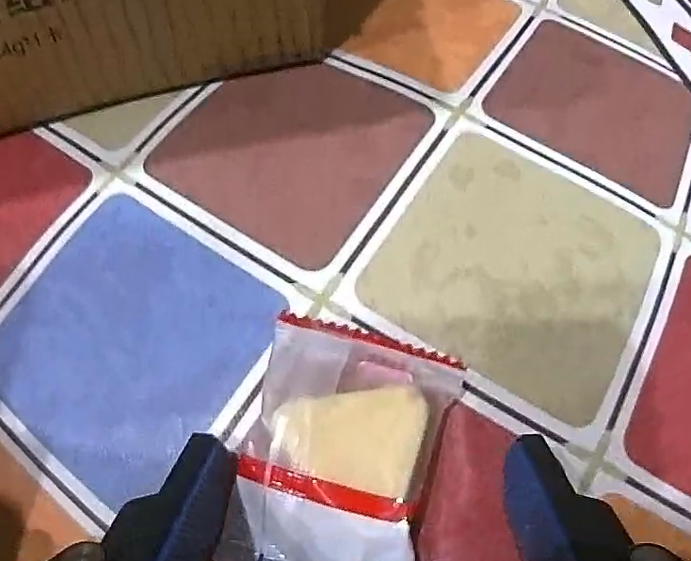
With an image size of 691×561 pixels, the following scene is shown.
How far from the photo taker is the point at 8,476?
0.119m

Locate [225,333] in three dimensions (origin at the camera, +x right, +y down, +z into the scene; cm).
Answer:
(-2.9, 1.3, 13.7)

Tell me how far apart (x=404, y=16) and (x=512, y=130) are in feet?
0.211

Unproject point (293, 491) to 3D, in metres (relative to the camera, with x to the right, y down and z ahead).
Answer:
(-0.011, 0.042, 0.110)

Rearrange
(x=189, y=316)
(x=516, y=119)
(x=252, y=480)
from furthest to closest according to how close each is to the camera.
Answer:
(x=516, y=119) → (x=189, y=316) → (x=252, y=480)

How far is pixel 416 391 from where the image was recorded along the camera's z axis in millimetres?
122

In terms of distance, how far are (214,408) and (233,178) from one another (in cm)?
6.6

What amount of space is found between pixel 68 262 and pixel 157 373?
0.044m

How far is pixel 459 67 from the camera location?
0.593 feet

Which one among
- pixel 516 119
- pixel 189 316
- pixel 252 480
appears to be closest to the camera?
pixel 252 480

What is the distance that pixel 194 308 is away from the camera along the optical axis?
0.461 feet

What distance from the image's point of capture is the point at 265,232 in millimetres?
150

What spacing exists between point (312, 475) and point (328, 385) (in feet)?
0.066

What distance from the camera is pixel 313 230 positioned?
0.150 meters

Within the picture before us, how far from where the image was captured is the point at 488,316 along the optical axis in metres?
0.138

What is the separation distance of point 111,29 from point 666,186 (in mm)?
172

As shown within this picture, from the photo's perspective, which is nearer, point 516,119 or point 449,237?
point 449,237

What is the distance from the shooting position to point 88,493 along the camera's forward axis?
4.65 inches

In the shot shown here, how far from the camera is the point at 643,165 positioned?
0.161 meters

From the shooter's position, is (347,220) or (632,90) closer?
(347,220)

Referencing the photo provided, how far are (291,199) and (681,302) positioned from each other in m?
0.110

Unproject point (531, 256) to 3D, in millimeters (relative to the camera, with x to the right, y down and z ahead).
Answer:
(48, -6, 146)
